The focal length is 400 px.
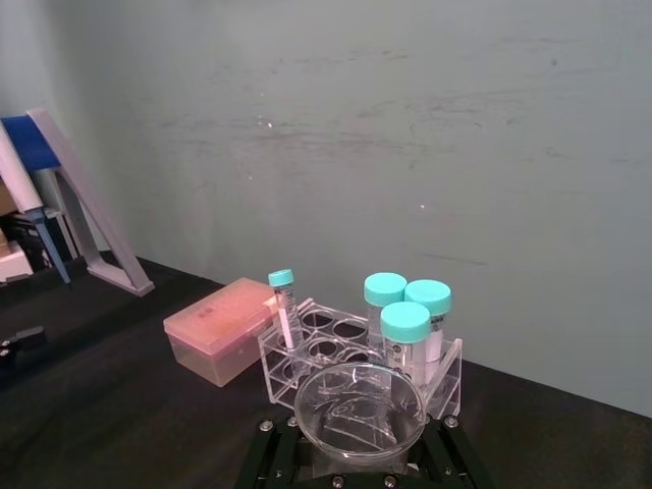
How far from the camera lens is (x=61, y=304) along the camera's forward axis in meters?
0.589

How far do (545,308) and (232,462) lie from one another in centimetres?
51.2

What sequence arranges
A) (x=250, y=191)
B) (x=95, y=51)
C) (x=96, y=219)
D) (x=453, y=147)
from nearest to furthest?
(x=96, y=219)
(x=453, y=147)
(x=250, y=191)
(x=95, y=51)

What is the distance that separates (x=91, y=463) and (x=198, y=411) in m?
0.092

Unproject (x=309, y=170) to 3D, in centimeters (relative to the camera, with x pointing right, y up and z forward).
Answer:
(-3.1, 14.4, 77.7)

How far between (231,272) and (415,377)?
0.840 m

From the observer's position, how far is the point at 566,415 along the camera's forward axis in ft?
1.068

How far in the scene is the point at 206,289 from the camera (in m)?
0.593

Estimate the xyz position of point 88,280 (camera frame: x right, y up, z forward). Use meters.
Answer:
(-0.389, -0.058, 0.653)

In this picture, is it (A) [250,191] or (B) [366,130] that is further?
(A) [250,191]

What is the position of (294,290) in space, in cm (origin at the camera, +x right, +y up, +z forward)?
(-7.0, -10.6, 93.4)

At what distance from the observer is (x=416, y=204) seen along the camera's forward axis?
0.674 m

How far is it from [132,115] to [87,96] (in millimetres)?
219

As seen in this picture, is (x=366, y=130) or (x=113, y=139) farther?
(x=113, y=139)

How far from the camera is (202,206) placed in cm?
102.0

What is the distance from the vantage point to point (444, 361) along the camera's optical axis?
0.302 meters

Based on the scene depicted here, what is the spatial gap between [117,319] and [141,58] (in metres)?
0.689

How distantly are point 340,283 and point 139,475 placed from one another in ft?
1.846

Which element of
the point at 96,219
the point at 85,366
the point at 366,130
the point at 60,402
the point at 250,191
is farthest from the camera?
the point at 250,191

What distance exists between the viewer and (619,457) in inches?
11.47

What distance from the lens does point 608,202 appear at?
1.688ft

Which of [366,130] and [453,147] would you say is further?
[366,130]

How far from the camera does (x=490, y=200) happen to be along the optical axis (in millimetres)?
600
